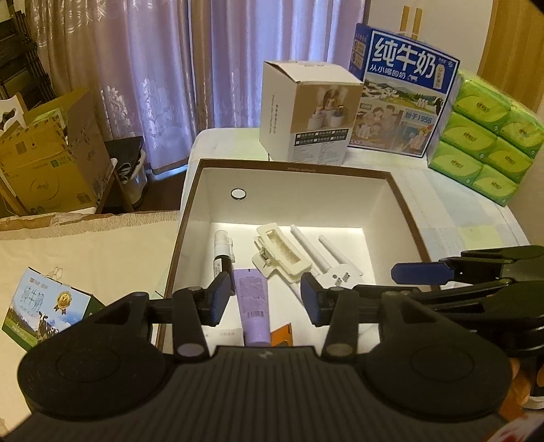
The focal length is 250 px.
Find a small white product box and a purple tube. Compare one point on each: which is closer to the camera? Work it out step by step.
Small white product box: pixel (310, 102), depth ≈ 35.8 cm
Purple tube: pixel (250, 283), depth ≈ 30.4 cm
Compare the depths: 30.4 < 35.8
Closer to the camera: purple tube
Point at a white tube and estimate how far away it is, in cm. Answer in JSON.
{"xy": [322, 263], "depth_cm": 33.5}
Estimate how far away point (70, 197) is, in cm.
74.4
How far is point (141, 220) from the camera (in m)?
0.730
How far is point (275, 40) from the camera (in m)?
1.062
